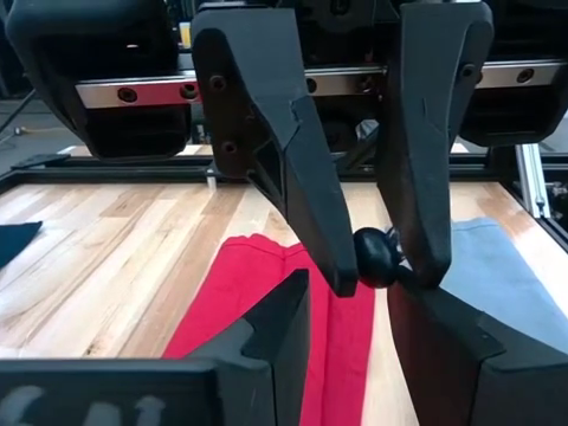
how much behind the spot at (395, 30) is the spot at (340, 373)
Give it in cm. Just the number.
14.3
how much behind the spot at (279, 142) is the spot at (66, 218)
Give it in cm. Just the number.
40.6
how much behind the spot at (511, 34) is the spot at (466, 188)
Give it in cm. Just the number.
40.0
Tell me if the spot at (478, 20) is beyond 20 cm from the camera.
no
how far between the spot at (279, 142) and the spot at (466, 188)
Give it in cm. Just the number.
49.7
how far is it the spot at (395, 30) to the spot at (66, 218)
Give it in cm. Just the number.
50.2
